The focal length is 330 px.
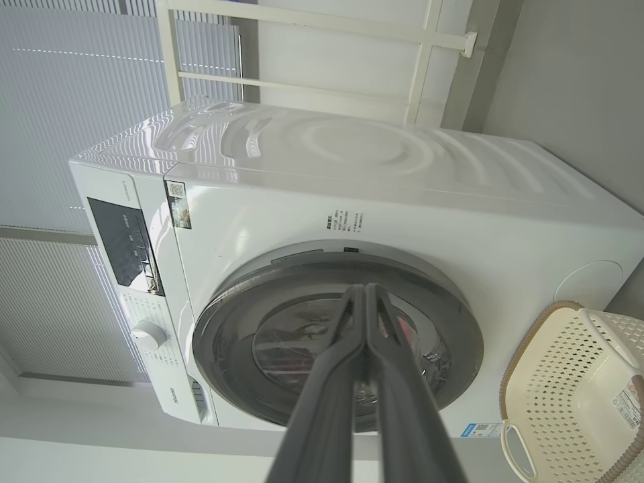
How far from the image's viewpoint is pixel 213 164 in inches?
17.75

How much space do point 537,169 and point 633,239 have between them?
18.3 centimetres

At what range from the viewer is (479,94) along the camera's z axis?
0.99m

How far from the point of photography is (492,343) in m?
0.51

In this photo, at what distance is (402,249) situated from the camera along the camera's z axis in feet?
1.41

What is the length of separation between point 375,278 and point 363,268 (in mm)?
20

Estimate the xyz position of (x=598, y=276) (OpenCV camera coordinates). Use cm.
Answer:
(38.2, 4.9, 41.2)

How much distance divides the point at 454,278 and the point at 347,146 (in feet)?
0.89

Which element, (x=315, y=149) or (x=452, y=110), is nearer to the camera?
(x=315, y=149)

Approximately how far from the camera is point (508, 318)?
0.47 meters

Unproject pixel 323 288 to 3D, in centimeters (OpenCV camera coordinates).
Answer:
(0.2, 6.1, 42.7)

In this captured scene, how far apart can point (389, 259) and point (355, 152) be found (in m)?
0.21

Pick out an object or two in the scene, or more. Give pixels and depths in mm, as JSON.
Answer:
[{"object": "machine", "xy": [463, 221], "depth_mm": 393}]

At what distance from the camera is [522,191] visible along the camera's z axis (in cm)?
43.3

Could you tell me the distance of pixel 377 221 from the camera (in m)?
0.41

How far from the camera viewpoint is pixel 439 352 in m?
0.45

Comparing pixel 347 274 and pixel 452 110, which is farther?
pixel 452 110
